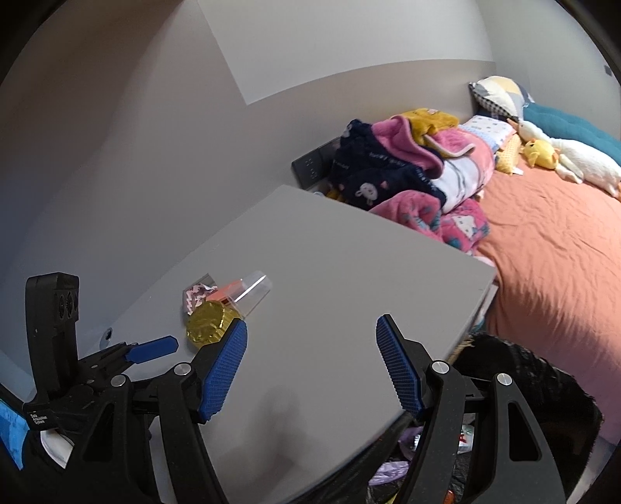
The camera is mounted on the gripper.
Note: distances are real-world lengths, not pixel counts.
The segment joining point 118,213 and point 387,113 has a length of 828mm.
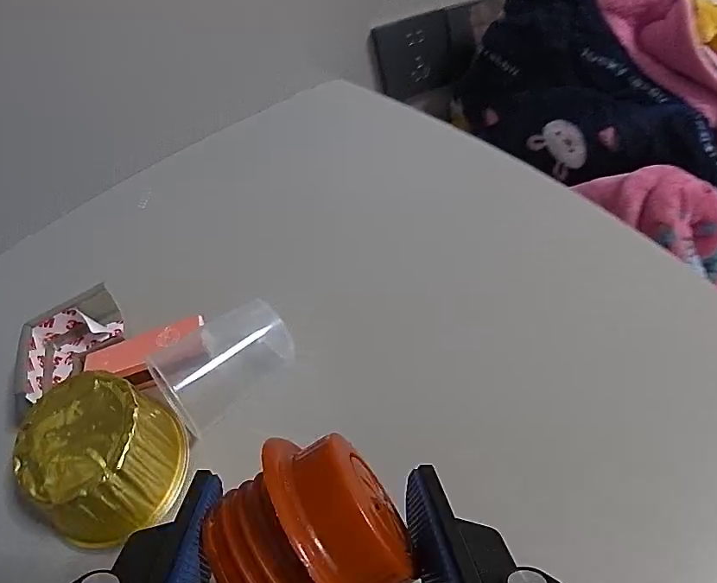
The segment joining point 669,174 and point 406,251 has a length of 218mm.
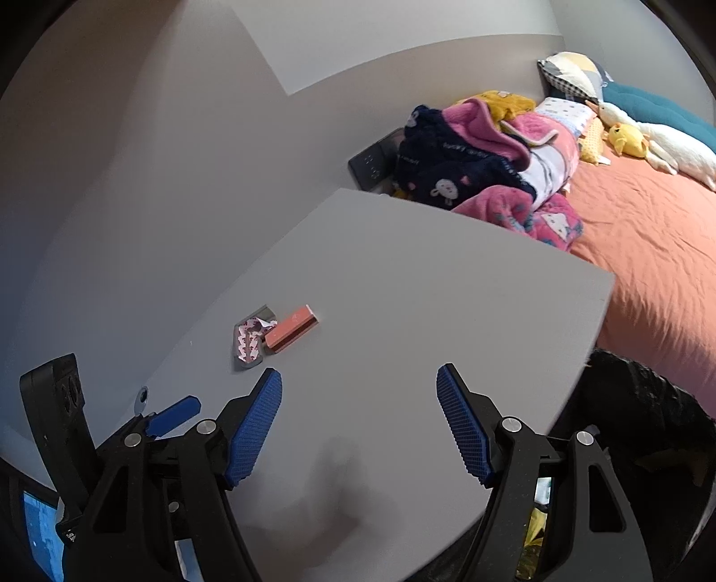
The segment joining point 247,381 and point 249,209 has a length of 293mm.
